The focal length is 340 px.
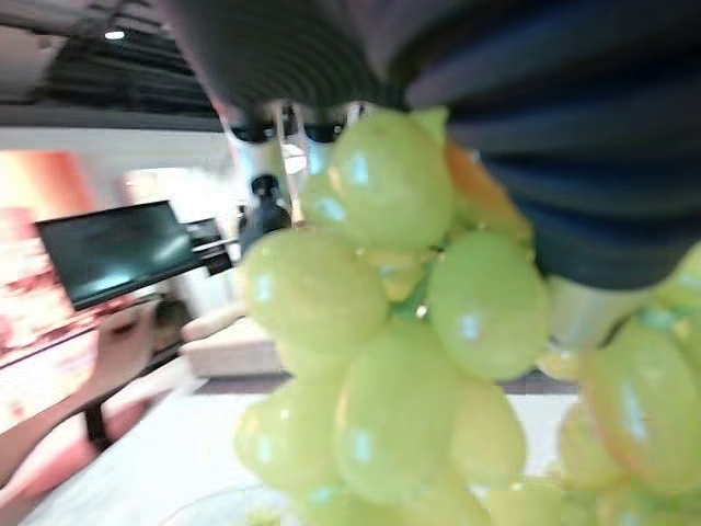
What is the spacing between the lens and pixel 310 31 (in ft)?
0.220

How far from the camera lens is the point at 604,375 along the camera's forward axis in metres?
0.083

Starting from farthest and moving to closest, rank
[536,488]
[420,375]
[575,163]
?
[536,488] → [420,375] → [575,163]

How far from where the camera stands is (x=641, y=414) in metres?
0.078

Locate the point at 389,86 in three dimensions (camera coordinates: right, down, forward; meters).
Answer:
(0.007, -0.041, 0.073)

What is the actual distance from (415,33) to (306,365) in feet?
0.235

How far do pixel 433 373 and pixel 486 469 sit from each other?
0.033 m

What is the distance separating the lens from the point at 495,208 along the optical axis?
0.083 m

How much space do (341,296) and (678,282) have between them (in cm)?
7.7

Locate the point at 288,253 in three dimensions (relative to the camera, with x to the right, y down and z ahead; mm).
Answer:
(-15, -6, 75)

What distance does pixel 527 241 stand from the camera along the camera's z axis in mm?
78

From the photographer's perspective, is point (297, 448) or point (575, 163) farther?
point (297, 448)

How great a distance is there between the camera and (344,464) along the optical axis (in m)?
0.070

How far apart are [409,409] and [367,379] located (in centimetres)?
1.1

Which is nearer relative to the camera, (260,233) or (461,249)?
(461,249)

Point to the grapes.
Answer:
(405, 363)

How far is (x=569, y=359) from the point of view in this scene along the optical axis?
0.301 feet

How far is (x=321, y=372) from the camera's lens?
8.3cm
